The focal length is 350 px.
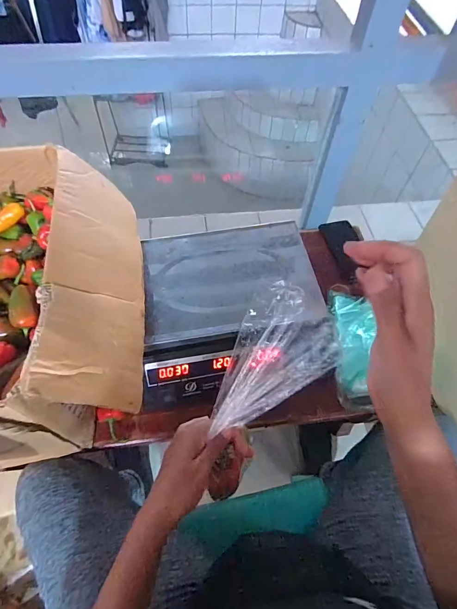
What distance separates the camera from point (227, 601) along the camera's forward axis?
0.423 m

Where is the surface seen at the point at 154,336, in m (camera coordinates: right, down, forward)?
(-0.124, 0.054, 0.582)

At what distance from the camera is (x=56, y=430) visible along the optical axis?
1.563 ft

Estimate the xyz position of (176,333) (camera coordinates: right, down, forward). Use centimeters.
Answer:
(-8.7, 4.9, 58.6)

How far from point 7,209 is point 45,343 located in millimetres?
378

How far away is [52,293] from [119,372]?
13.0 centimetres

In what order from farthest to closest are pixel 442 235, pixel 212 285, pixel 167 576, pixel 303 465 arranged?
pixel 303 465 > pixel 212 285 > pixel 442 235 > pixel 167 576

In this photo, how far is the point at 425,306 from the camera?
0.269 metres

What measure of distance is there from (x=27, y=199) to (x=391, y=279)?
623mm

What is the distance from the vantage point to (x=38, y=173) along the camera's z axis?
0.634 meters

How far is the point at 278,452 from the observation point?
1020 mm

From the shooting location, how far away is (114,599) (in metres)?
0.316

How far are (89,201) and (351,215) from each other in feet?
3.389

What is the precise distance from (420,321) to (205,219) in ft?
3.658

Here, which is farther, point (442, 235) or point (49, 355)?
point (442, 235)

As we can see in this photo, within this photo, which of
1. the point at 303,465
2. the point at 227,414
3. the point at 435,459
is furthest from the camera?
the point at 303,465

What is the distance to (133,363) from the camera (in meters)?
0.485

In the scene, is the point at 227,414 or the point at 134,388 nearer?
the point at 227,414

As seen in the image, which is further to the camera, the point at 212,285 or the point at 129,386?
the point at 212,285

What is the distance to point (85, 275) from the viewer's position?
1.657 feet

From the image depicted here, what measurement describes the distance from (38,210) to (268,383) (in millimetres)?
502

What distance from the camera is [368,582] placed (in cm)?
43.3

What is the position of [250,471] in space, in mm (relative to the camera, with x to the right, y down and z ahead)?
(65, 486, 1015)
